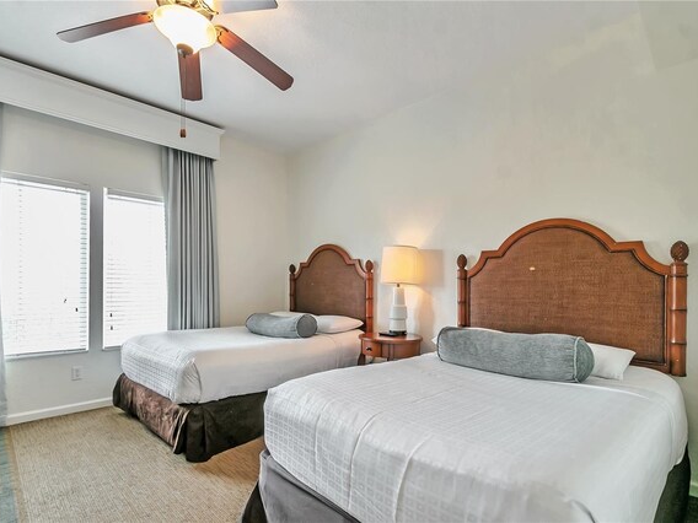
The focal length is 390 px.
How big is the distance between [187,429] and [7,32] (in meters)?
2.80

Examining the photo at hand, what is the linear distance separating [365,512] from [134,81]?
3408mm

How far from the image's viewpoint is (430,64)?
2.79 metres

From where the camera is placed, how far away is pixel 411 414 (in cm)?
141

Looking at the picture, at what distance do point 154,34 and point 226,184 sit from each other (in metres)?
1.94

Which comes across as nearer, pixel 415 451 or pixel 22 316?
pixel 415 451

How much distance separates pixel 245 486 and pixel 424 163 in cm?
272

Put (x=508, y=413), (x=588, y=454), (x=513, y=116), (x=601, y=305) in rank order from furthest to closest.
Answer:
(x=513, y=116) → (x=601, y=305) → (x=508, y=413) → (x=588, y=454)

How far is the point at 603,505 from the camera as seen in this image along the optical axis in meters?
0.94

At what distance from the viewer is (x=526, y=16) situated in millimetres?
2260

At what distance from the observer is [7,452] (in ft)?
8.42

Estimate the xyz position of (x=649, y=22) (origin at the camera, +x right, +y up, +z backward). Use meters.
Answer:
(1.57, 1.24, -1.99)

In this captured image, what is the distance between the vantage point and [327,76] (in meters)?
2.98

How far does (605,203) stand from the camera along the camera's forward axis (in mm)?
2360

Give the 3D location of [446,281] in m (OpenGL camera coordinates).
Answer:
(0.80, -0.17, -3.16)

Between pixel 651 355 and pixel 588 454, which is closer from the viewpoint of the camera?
pixel 588 454

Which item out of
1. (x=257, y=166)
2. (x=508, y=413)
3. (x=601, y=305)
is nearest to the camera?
(x=508, y=413)

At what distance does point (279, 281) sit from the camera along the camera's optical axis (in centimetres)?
479

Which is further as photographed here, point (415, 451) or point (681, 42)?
point (681, 42)

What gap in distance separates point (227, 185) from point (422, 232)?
2313 mm

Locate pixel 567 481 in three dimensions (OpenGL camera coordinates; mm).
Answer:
(537, -543, -943)

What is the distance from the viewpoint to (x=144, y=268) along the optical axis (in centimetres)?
372

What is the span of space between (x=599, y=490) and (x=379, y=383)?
0.97m
